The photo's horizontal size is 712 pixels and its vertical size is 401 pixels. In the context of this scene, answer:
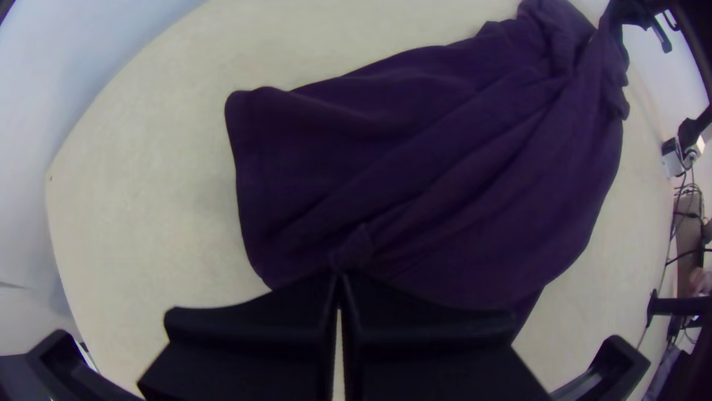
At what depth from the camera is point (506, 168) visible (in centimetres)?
14.9

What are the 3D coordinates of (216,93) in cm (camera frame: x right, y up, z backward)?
(-10.0, 9.2, -18.0)

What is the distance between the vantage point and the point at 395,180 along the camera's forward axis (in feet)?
0.485

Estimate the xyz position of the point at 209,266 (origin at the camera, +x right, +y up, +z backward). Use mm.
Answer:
(-87, -41, -155)

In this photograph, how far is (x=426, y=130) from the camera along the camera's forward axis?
6.04 inches

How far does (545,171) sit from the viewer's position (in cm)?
14.8

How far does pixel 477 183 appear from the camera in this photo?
5.75 inches

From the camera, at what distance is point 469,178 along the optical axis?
145 millimetres

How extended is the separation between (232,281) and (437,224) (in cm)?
13.5

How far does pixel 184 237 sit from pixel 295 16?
0.718 ft

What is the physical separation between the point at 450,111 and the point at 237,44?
0.194 m

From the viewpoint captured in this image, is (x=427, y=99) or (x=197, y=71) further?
(x=197, y=71)

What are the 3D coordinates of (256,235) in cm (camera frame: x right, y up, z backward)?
(-4.7, -1.8, -14.3)

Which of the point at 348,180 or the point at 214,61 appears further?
the point at 214,61

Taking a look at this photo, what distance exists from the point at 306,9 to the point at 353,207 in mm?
206

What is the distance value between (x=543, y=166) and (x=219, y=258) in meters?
0.246

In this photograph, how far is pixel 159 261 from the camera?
0.156 metres

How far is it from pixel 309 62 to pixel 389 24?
8.8cm

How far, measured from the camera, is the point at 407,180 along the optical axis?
14.8cm

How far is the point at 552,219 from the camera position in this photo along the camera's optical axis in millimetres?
142
